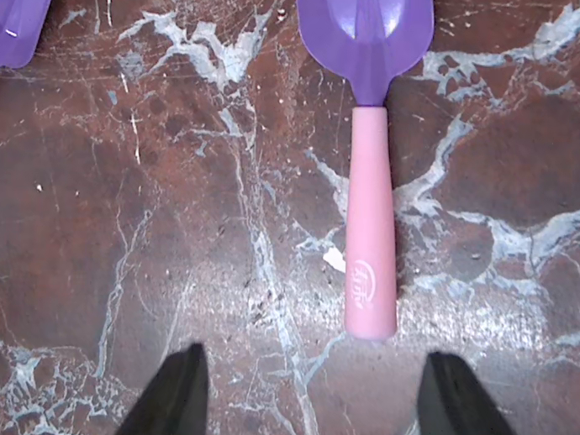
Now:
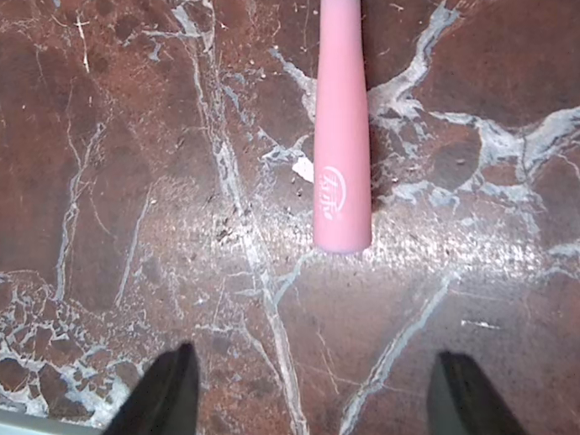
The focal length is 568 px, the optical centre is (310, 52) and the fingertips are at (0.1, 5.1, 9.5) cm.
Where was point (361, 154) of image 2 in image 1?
[387, 248]
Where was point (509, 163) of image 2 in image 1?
[518, 259]
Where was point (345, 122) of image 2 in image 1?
[373, 219]
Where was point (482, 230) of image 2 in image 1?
[495, 320]
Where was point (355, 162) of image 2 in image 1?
[382, 255]
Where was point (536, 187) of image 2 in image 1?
[543, 282]
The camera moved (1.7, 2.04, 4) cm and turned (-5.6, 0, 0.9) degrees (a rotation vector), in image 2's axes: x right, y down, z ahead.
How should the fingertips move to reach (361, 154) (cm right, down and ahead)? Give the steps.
Same point in image 1: (387, 248)
Lens distortion: small, but non-square pixels can throw off triangulation
Depth by eye ≈ 24.0 cm
Right of the camera ≈ 2.2 cm
Down from the camera ≈ 4.0 cm
Offset = (right, down, depth) - fingertips = (2.2, 4.0, 24.0) - (0.1, 5.1, 9.5) = (2.1, -1.1, 14.5) cm
Between the fingers? no
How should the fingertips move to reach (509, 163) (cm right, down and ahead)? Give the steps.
Same point in image 1: (518, 259)
Lens distortion: small, but non-square pixels can throw off triangulation
Depth by eye ≈ 24.5 cm
Right of the camera ≈ 8.6 cm
Down from the camera ≈ 4.5 cm
Offset = (right, down, depth) - fingertips = (8.6, 4.5, 24.5) - (0.1, 5.1, 9.5) = (8.5, -0.6, 15.0) cm
Between the fingers? no
